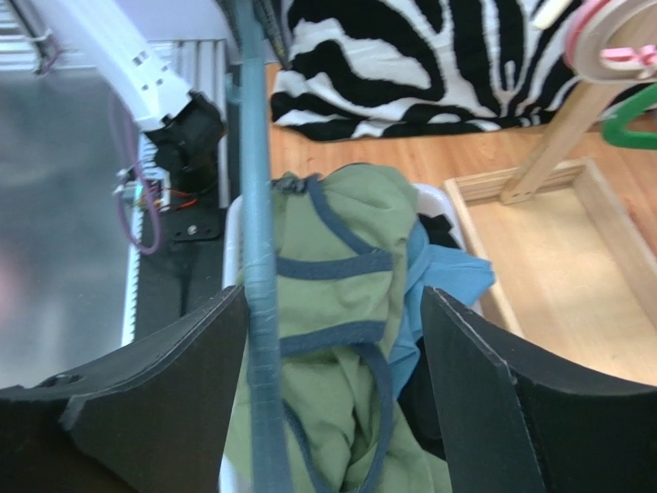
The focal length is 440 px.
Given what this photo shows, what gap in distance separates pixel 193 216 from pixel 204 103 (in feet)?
0.519

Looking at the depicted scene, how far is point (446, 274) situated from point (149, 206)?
0.413 meters

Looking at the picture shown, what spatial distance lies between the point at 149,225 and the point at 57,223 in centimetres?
12.6

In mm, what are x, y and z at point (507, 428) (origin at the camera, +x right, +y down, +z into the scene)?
(31, 31, 75)

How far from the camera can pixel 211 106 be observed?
53.6 cm

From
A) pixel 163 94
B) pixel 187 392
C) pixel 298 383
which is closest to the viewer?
pixel 187 392

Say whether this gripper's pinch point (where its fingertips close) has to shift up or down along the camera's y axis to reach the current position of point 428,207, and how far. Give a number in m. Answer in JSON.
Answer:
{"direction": "up", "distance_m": 0.063}

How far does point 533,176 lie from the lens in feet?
1.956

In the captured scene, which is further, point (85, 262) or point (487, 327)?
point (85, 262)

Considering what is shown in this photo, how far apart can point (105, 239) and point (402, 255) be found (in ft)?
1.376

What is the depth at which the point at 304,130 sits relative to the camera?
696 millimetres

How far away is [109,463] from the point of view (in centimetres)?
6.3

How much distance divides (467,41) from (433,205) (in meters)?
0.258

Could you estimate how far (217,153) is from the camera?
0.670 m

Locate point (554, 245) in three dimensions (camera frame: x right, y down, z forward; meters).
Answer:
(0.325, -0.002, 0.625)

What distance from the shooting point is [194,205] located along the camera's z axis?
619mm

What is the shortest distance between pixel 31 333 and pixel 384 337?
43.8 cm

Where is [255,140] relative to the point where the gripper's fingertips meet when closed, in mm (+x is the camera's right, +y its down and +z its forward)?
(-31, -59, 26)

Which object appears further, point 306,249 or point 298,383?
point 306,249

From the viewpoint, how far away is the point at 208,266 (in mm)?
585

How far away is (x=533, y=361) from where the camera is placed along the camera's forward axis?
8.2cm

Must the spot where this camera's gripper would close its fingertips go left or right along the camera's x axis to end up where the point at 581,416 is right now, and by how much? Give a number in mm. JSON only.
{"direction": "right", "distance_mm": 28}

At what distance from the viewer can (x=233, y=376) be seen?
13.0cm

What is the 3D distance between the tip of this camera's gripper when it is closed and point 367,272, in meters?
0.212

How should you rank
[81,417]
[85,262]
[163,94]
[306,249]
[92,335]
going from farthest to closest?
[85,262] → [92,335] → [163,94] → [306,249] → [81,417]

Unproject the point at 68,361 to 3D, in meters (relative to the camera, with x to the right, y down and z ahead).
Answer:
(-0.305, 0.134, 0.518)

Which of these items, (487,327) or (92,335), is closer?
(487,327)
